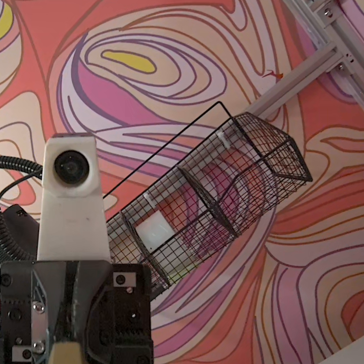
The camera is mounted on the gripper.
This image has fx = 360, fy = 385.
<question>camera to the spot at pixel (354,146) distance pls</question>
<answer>Roughly 74.1 centimetres</answer>
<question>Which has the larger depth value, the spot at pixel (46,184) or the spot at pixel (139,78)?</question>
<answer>The spot at pixel (139,78)</answer>
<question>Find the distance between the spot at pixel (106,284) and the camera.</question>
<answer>Roughly 19.3 centimetres</answer>
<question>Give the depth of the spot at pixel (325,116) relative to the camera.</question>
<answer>Roughly 73.4 centimetres</answer>
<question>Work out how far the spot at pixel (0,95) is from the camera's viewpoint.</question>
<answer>Roughly 64.6 centimetres</answer>
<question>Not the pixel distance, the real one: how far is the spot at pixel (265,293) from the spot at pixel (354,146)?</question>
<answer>Roughly 27.7 centimetres</answer>
